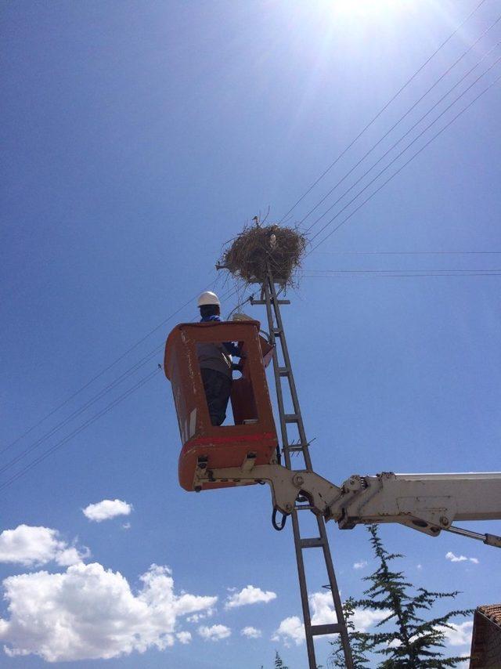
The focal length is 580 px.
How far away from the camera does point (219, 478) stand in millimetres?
3686

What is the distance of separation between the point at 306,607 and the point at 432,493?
3021 mm

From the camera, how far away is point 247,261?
8906mm

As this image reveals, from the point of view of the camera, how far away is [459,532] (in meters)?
3.79

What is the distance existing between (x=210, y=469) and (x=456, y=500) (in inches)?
63.8

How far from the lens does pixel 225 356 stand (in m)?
4.19

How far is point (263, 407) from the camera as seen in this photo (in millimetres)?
3703

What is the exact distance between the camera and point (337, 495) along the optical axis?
12.1 feet

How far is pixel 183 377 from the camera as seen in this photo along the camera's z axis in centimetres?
377

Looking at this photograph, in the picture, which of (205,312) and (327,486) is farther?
(205,312)

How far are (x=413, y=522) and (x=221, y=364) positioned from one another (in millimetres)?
1655

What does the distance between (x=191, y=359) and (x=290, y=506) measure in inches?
44.8

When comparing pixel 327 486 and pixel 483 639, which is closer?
pixel 327 486

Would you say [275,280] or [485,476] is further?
[275,280]

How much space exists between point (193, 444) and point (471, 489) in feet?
6.16

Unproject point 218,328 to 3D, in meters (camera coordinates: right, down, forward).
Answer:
(-0.22, -0.04, 3.98)

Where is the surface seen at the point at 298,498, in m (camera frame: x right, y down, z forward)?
(0.32, 1.08, 3.79)

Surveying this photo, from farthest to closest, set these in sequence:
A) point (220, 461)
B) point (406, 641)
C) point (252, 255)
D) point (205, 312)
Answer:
point (406, 641), point (252, 255), point (205, 312), point (220, 461)

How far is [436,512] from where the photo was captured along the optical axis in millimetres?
3715

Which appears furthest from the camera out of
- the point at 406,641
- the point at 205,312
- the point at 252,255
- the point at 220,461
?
the point at 406,641

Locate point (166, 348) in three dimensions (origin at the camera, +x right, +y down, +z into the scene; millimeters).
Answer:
(-602, 104, 4117)

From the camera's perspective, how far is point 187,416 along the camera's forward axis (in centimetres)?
369

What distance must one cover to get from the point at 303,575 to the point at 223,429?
3406 mm
